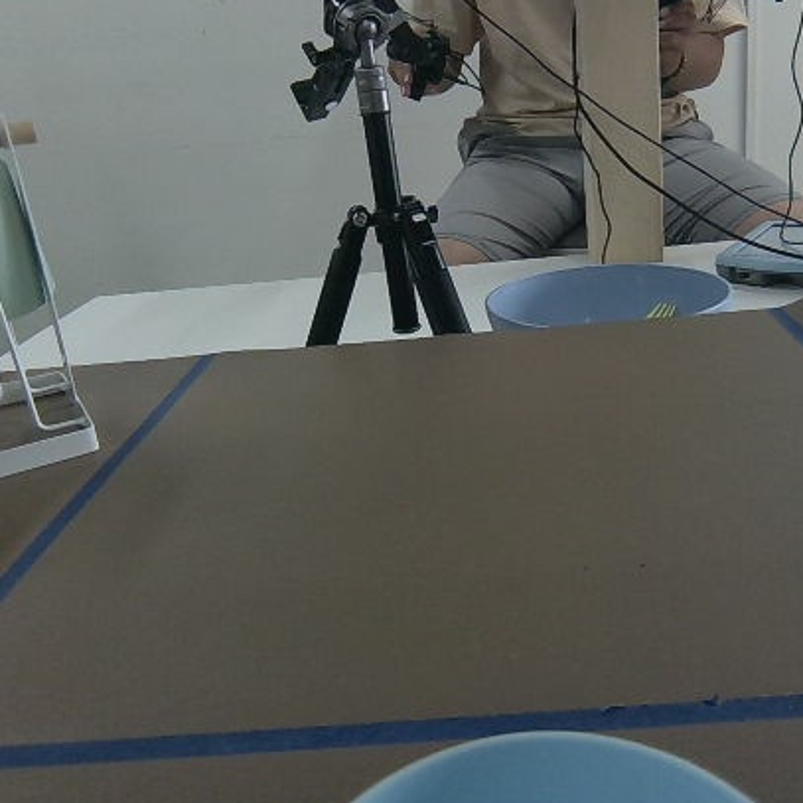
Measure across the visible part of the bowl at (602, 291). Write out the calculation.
True span ≈ 19.6 cm
Edge pixels: (485, 304), (727, 282)
Span in pixels = √((727 - 485)² + (304 - 282)²) = 243 px
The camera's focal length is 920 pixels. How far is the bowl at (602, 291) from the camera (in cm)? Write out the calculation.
Depth = focal length × true span / span in pixels = 920 × 19.6 / 243 = 74.2 cm
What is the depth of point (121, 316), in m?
1.217
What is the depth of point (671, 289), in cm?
79.4
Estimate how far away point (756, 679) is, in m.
0.284
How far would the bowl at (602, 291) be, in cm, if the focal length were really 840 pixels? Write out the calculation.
Depth = focal length × true span / span in pixels = 840 × 19.6 / 243 = 67.8 cm
